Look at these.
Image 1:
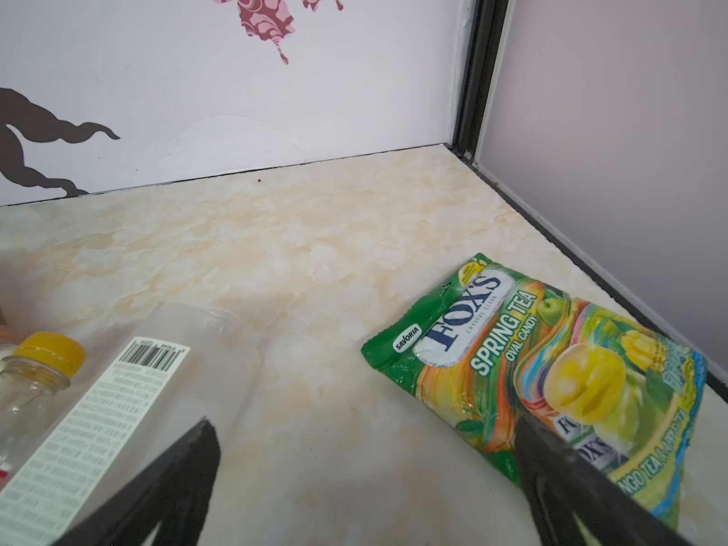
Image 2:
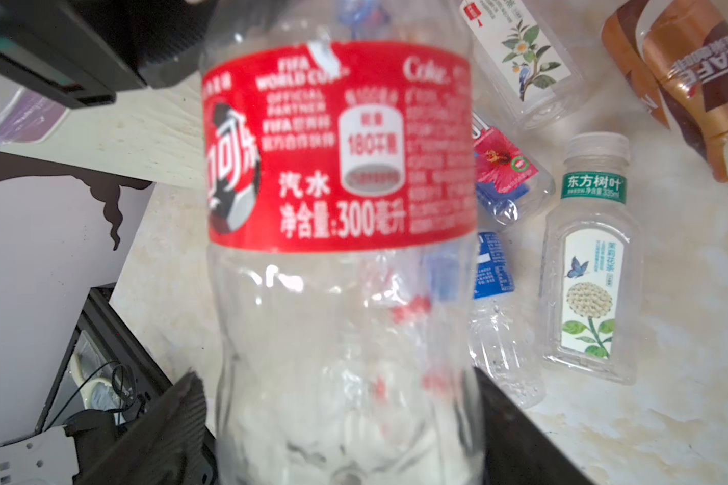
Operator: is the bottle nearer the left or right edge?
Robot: right
